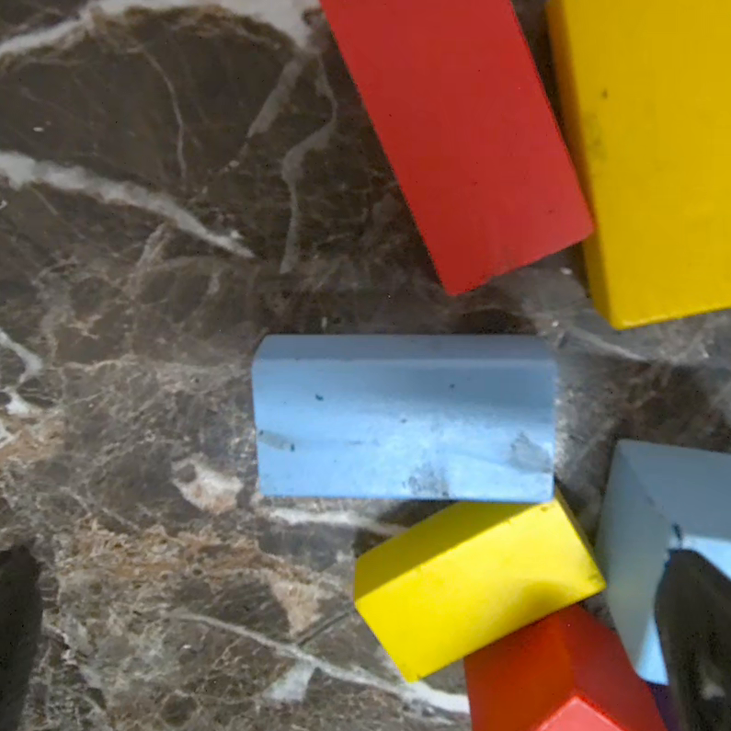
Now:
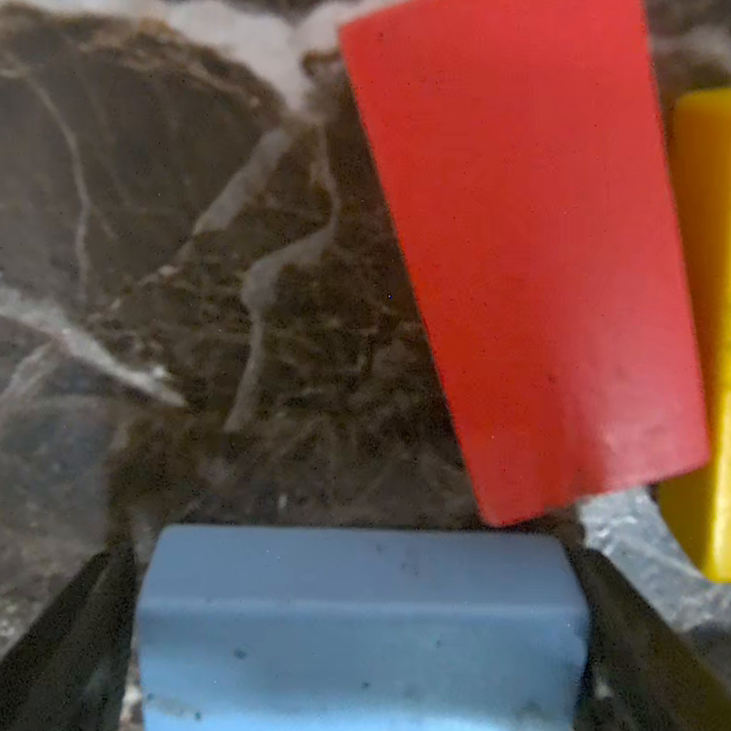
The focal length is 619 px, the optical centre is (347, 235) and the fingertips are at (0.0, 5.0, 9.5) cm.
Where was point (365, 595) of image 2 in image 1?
[399, 356]
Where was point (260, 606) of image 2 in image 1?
[331, 363]
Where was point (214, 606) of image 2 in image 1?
[301, 363]
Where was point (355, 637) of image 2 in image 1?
[395, 383]
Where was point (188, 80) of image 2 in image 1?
[236, 38]
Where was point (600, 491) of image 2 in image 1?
[523, 264]
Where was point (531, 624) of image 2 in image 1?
[515, 373]
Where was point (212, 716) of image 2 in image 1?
[302, 447]
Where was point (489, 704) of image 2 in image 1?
[491, 436]
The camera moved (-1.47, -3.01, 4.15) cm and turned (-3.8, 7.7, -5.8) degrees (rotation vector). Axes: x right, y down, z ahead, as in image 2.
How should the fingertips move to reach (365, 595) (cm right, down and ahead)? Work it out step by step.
In image 1: (399, 356)
Lens distortion: small
Without the rotation = (399, 356) rotated by (3.8, -7.7, 5.8) degrees = (305, 314)
Shift in y = 314 − 595 = -281 px
Pixels from centre = 314 − 235 = 79 px
Depth = (focal length × move down − pixels from centre × move ahead) / shift = (619 × (-3.01) − 79 × 4.15) / (-281) = (-1863.19 − 327.85) / (-281) = -2191.04 / (-281) = 7.8 cm
Right of the camera ≈ 0.2 cm
Down from the camera ≈ 4.3 cm
From the fingertips = (right, down, depth) − fingertips = (0.2, 4.3, 7.8) − (0.0, 5.0, 9.5) = (0.2, -0.7, -1.7) cm
Would the fingertips close on that exact spot? maybe
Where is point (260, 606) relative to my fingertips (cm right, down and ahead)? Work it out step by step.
In image 1: (331, 363)
Lens distortion: small
Without the rotation = (331, 363) rotated by (3.8, -7.7, 5.8) degrees = (237, 316)
Shift in y = 316 − 606 = -290 px
Pixels from centre = 316 − 235 = 81 px
Depth = (focal length × move down − pixels from centre × move ahead) / shift = (619 × (-3.01) − 81 × 4.15) / (-290) = (-1863.19 − 336.15) / (-290) = -2199.34 / (-290) = 7.6 cm
Right of the camera ≈ -1.1 cm
Down from the camera ≈ 4.3 cm
From the fingertips = (right, down, depth) − fingertips = (-1.1, 4.3, 7.6) − (0.0, 5.0, 9.5) = (-1.1, -0.7, -1.9) cm
Would the fingertips close on that exact spot? maybe
